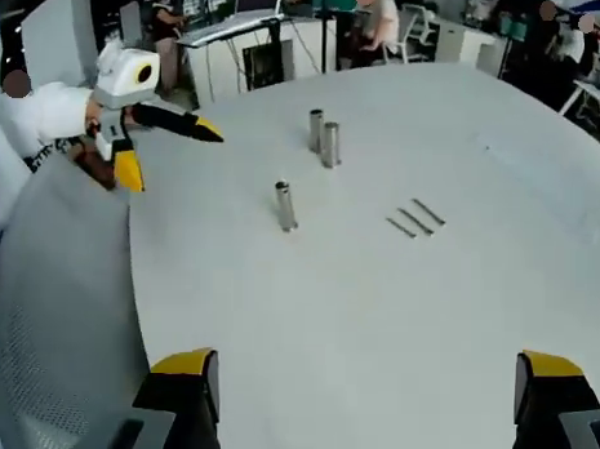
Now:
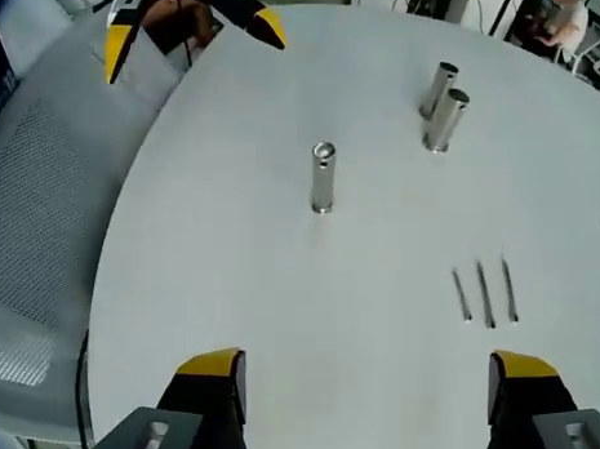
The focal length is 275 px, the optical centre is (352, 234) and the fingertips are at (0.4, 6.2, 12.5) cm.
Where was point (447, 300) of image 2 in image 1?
[393, 234]
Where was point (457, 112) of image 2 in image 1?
[335, 136]
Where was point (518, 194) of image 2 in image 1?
[402, 161]
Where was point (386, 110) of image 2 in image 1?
[285, 159]
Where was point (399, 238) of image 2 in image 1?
[345, 219]
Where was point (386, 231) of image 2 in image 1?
[336, 220]
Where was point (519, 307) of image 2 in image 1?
[440, 216]
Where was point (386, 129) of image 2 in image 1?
[294, 169]
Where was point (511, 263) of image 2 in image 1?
[420, 198]
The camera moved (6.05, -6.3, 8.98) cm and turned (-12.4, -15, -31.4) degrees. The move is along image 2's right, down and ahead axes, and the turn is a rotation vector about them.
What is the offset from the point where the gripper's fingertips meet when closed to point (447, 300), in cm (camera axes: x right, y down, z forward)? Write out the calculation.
In image 1: (393, 234)
Lens distortion: small
Corrected for the turn = (393, 234) rotated by (12.4, 15, 31.4) degrees = (479, 218)
Parallax in y = 218 - 300 = -82 px
Pixels from centre = 218 - 234 = -16 px
Depth = (focal length * move down - pixels from centre * move ahead) / parallax = (275 * (-6.3) - (-16) * 8.98) / (-82) = (-1732.5 - (-143.68)) / (-82) = -1588.82 / (-82) = 19.4 cm
Right of the camera: about 7.1 cm
Down from the camera: about 5.0 cm
From the fingertips = (right, down, depth) - fingertips = (7.1, 5.0, 19.4) - (0.4, 6.2, 12.5) = (6.7, -1.2, 6.9) cm
Is that point where the fingertips would close? no
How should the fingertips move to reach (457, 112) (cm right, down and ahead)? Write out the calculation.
In image 1: (335, 136)
Lens distortion: too large to triangulate
Depth by eye: about 20.0 cm
Right of the camera: about 8.7 cm
Down from the camera: about -10.1 cm
From the fingertips = (right, down, depth) - fingertips = (8.7, -10.1, 20.0) - (0.4, 6.2, 12.5) = (8.3, -16.3, 7.5) cm
Is that point where the fingertips would close? no
